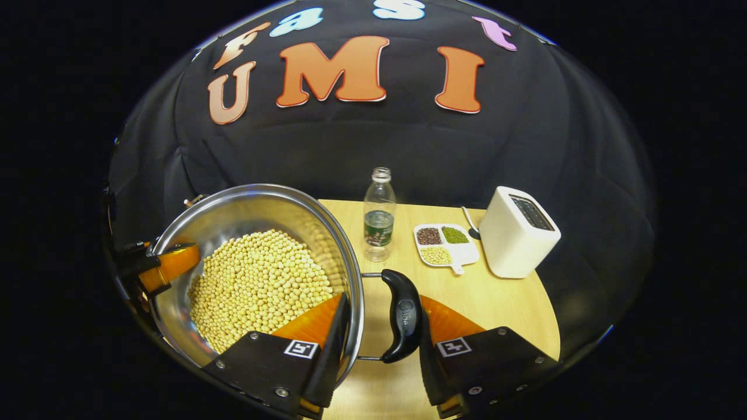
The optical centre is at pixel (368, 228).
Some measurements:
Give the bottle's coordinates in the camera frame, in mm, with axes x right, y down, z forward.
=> (16, -51, 330)
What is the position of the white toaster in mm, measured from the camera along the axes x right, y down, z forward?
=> (283, 10, 284)
